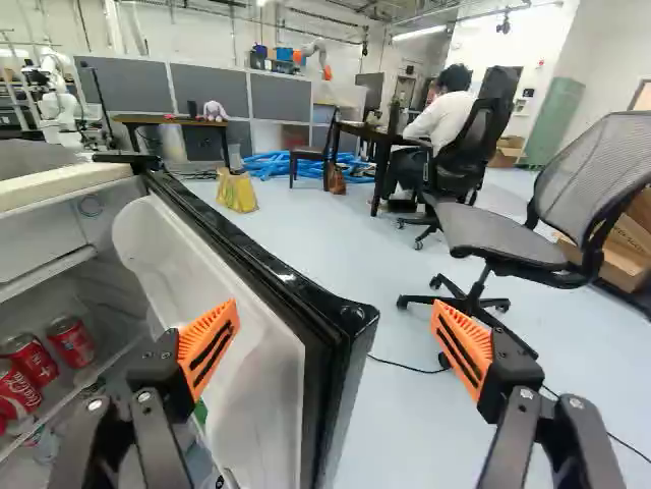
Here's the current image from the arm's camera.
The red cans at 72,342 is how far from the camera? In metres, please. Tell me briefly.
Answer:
Somewhere near 0.5 m.
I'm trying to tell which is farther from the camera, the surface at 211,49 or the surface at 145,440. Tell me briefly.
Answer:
My answer is the surface at 211,49.
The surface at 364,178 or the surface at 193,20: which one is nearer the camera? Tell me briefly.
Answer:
The surface at 364,178, by the look of it.
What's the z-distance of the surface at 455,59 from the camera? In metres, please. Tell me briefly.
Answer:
About 6.1 m.
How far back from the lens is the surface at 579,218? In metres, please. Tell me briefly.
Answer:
Around 0.9 m.
